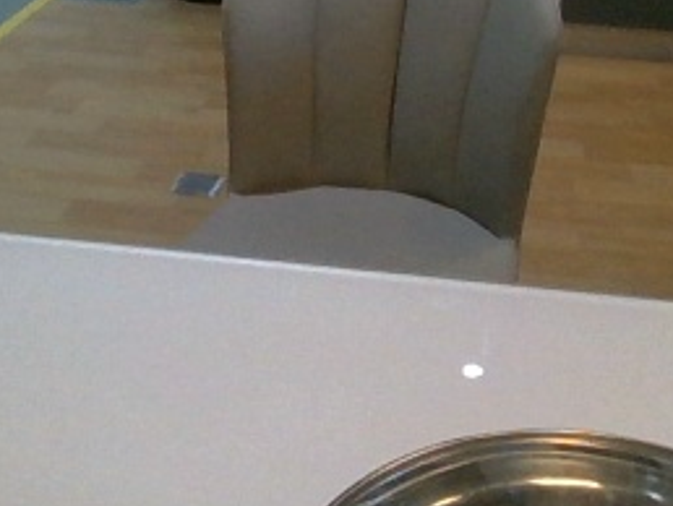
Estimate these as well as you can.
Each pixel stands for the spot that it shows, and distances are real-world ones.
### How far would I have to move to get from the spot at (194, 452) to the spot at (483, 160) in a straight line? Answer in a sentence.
As the crow flies, the spot at (194, 452) to the spot at (483, 160) is 93 cm.

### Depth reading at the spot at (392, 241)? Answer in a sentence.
The distance from the camera to the spot at (392, 241) is 148 cm.

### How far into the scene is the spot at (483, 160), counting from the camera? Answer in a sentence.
From where the picture was taken, the spot at (483, 160) is about 148 cm away.

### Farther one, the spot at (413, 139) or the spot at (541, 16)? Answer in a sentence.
Checking the spot at (413, 139) against the spot at (541, 16), the farther from the camera turns out to be the spot at (413, 139).

